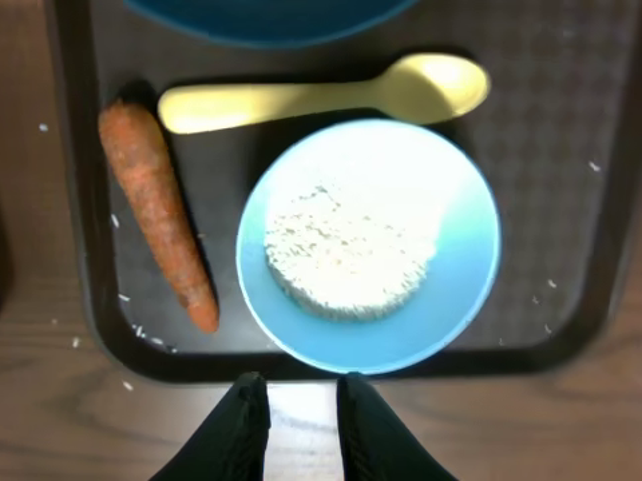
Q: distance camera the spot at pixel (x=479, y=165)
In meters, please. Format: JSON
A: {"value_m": 0.239}
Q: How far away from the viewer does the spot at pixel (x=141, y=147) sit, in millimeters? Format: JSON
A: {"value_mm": 192}
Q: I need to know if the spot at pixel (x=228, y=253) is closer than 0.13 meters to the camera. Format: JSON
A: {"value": false}
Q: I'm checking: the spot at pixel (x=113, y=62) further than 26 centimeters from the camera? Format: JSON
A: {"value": false}
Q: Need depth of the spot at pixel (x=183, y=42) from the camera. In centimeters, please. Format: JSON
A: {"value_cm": 20.5}
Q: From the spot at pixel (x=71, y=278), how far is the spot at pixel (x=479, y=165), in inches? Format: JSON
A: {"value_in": 9.2}
